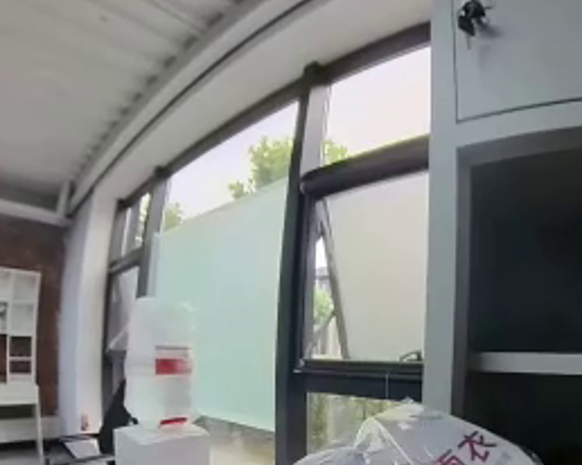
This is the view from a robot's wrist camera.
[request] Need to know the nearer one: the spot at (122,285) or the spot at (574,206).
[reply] the spot at (574,206)
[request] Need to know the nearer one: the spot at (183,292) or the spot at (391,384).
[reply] the spot at (391,384)
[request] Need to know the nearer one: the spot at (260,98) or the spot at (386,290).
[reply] the spot at (386,290)
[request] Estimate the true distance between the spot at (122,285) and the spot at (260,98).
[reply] about 6.4ft
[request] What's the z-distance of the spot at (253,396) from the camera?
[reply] about 5.1ft
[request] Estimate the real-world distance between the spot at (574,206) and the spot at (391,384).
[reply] about 2.7ft
